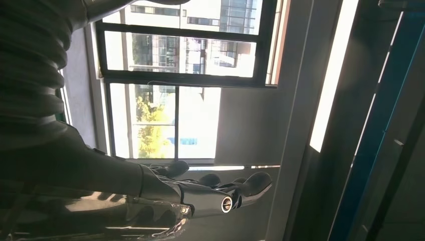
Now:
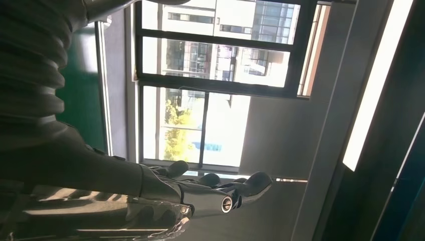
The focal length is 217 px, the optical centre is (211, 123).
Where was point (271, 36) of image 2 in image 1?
[238, 27]
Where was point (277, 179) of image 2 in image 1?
[253, 167]
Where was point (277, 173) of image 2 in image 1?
[251, 161]
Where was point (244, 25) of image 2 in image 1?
[212, 17]
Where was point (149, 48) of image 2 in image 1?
[113, 44]
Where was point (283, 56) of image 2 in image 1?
[250, 47]
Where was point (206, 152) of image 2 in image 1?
[181, 147]
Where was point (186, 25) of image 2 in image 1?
[151, 18]
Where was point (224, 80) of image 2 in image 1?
[195, 73]
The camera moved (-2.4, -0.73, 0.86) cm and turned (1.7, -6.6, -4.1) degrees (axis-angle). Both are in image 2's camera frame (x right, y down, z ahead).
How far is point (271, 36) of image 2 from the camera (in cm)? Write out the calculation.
In image 1: (238, 27)
Lens distortion: small
Without the rotation = (238, 27) rotated by (-1.7, 6.6, 4.1) degrees = (270, 36)
Parallax in x = 270 - 271 = -1 px, too small to triangulate
Estimated depth ≈ 242.8 cm
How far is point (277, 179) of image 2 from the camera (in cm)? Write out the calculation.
In image 1: (253, 167)
Lens distortion: small
Without the rotation = (253, 167) rotated by (-1.7, 6.6, 4.1) degrees = (276, 179)
Parallax in x = 276 - 277 = -1 px, too small to triangulate
Estimated depth ≈ 270.2 cm
